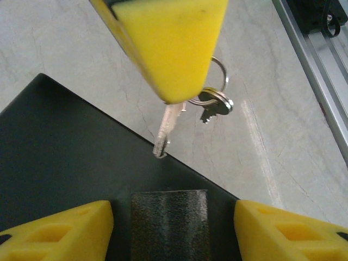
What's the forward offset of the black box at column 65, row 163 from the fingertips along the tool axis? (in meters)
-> 0.018 meters.
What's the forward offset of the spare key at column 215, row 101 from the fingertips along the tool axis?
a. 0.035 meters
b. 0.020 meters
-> b
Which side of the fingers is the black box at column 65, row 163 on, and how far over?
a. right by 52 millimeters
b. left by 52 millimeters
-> b
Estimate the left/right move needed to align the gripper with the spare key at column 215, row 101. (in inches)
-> Right by 0.7 inches.
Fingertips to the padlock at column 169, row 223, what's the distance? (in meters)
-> 0.007 meters.
